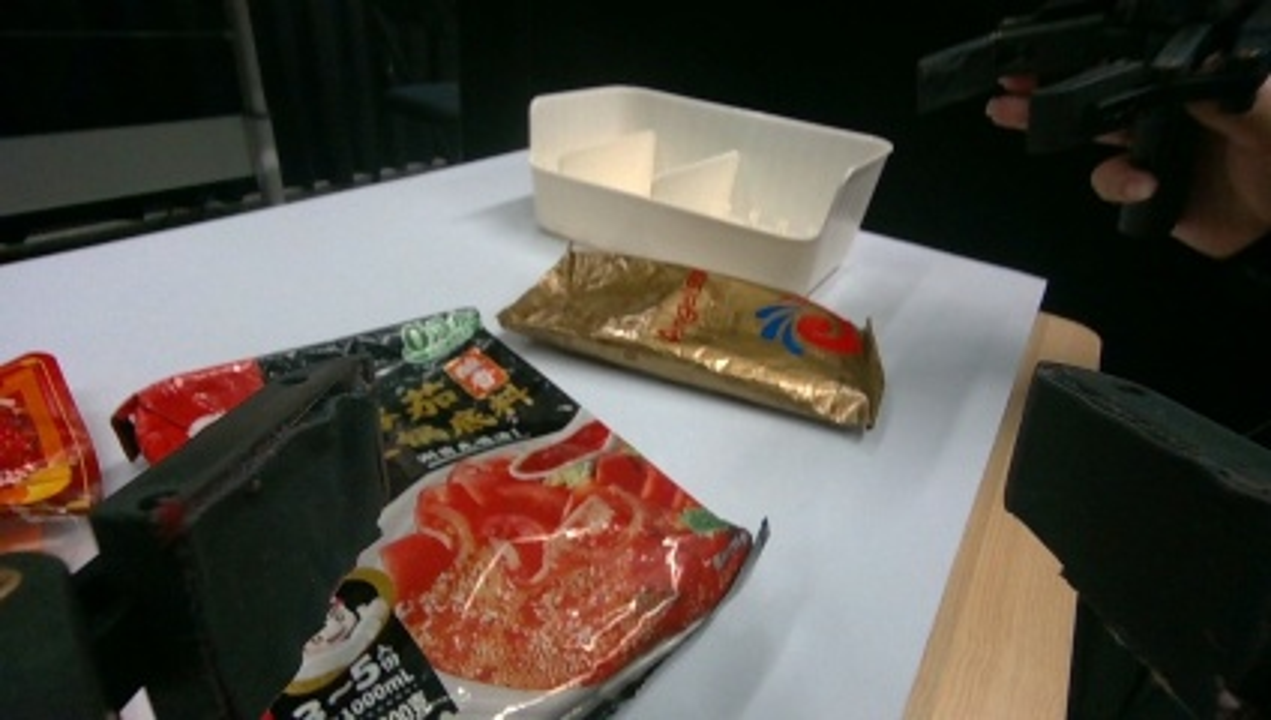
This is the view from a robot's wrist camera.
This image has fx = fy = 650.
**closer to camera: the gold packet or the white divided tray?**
the gold packet

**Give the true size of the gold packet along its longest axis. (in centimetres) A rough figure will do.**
19 centimeters

